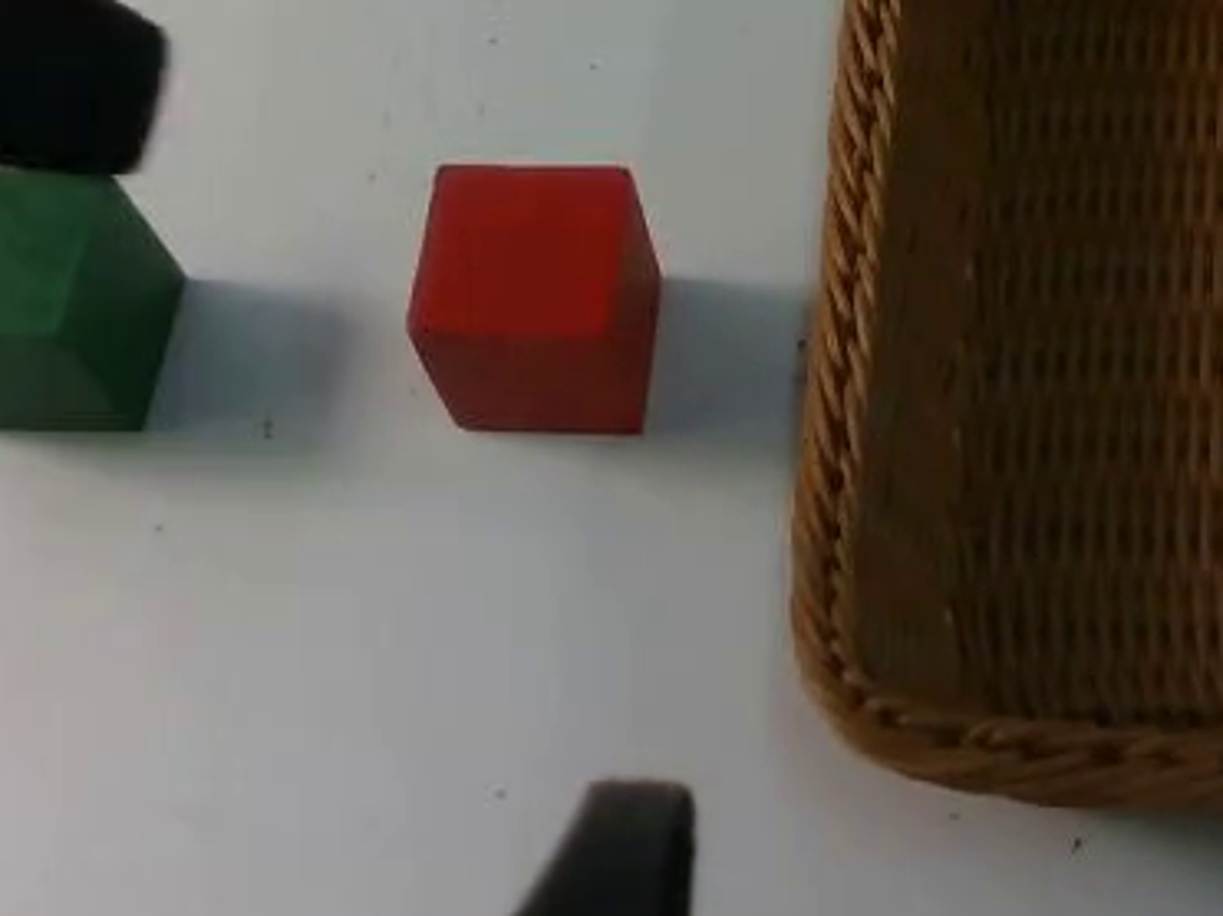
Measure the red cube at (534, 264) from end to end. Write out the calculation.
Actual size: about 6.8 cm
Edges: (534, 166), (534, 433)
Apparent size = 433 - 166 = 267 px
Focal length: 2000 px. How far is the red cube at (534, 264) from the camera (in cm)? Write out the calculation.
Distance = focal length * actual size / apparent size = 2000 * 6.8 / 267 = 50.9 cm
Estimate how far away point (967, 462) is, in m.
0.494
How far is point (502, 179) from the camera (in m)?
0.495
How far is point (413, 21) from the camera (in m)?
0.593
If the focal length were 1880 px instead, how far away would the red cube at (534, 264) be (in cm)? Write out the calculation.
Distance = focal length * actual size / apparent size = 1880 * 6.8 / 267 = 47.9 cm
